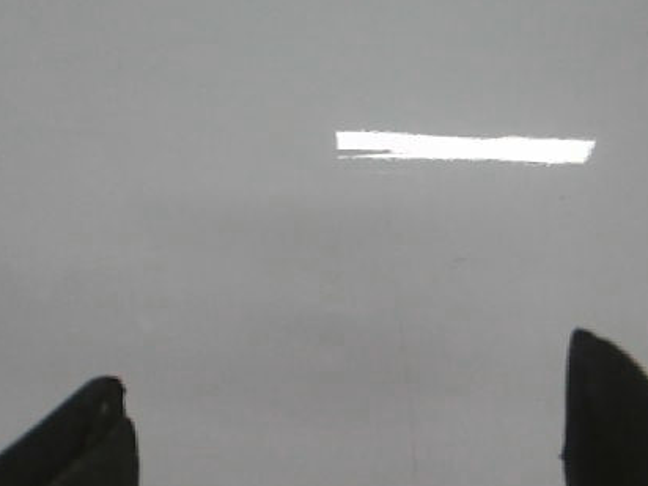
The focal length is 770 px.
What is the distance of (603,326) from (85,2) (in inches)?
11.32

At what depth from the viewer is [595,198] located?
357 mm

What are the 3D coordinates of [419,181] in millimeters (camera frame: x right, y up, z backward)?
(45, 29, -362)

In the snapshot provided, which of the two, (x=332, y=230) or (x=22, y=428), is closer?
(x=332, y=230)

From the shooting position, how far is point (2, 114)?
37.7 centimetres

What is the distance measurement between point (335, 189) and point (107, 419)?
0.884 feet

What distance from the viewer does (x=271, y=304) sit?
0.373 meters

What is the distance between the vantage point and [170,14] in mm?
365

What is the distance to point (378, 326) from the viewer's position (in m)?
0.370

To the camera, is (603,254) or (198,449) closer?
(603,254)

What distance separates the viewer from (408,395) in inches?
14.66

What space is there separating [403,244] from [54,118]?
17.8 cm

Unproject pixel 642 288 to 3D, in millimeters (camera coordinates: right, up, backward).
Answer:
(148, -21, -359)

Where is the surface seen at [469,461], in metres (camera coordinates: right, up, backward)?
(0.069, -0.104, -0.373)

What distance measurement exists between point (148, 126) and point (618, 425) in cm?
30.9

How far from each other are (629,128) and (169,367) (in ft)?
0.804

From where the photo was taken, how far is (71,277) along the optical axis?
0.381 metres

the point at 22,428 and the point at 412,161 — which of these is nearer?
the point at 412,161

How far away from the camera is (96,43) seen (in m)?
0.369

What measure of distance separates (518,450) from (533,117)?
0.516 ft

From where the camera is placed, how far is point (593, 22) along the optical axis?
13.79 inches
